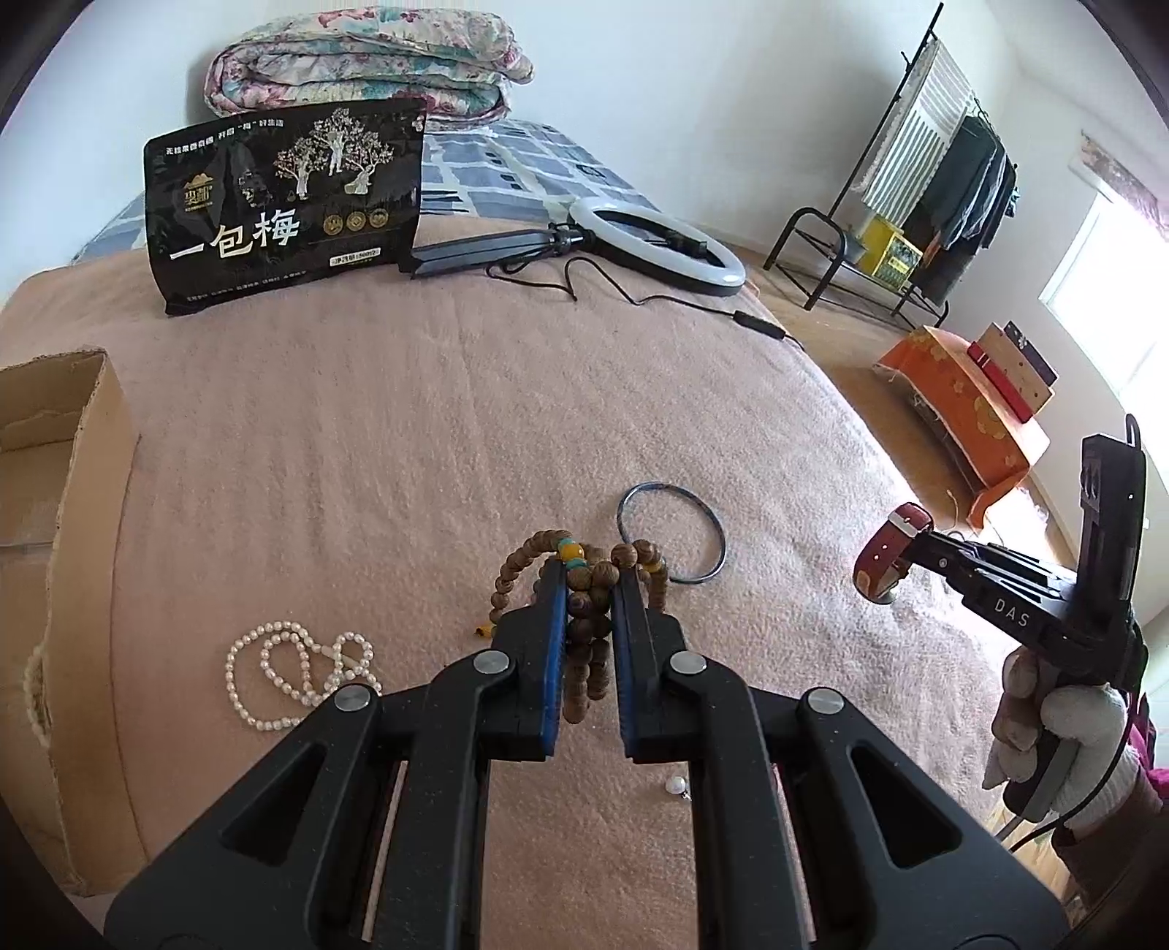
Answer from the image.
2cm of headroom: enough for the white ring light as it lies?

no

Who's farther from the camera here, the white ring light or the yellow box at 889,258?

the yellow box

